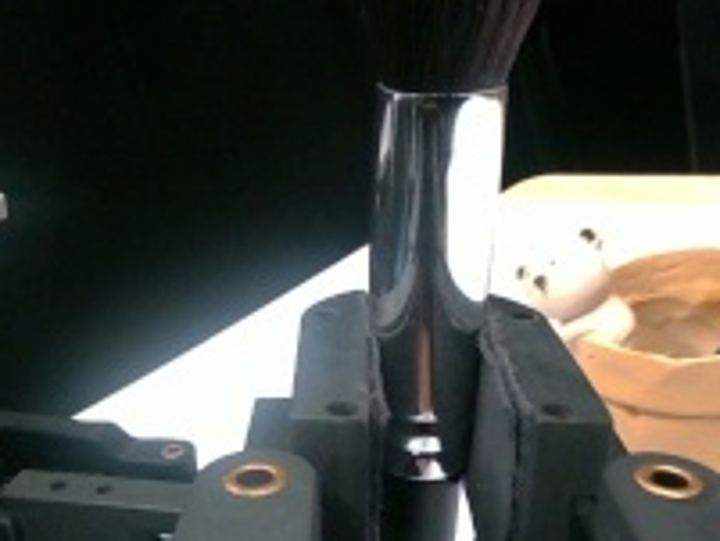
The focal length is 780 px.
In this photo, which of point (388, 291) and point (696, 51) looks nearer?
point (388, 291)

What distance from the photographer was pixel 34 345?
1.077m

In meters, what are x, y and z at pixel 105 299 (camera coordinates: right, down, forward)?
(-0.372, 0.043, 1.133)

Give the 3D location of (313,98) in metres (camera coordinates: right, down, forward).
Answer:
(-0.080, -0.291, 1.354)

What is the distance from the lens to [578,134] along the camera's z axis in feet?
4.984

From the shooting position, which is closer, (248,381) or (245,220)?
(248,381)

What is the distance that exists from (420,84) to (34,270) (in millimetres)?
1087

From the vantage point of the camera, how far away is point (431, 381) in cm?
8.9

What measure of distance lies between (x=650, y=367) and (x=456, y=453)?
0.144 metres

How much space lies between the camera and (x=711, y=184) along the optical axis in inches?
21.78

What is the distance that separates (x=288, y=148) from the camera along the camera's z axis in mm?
1326

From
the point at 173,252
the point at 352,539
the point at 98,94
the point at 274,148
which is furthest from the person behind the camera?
the point at 274,148

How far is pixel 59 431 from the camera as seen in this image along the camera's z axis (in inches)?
6.80

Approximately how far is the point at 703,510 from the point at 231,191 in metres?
1.225

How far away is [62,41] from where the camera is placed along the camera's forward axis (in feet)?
3.499

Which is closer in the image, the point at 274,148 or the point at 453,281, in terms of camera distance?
the point at 453,281

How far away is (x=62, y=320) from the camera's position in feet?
3.597

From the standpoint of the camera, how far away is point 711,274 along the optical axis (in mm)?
260

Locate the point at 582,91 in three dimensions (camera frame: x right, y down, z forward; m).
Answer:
(0.412, -0.330, 1.479)

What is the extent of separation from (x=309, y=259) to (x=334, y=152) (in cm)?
19.5

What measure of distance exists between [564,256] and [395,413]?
15.7 centimetres

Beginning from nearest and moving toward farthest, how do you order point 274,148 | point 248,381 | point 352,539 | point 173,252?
point 352,539 → point 248,381 → point 173,252 → point 274,148

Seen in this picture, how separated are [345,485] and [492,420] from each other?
20mm
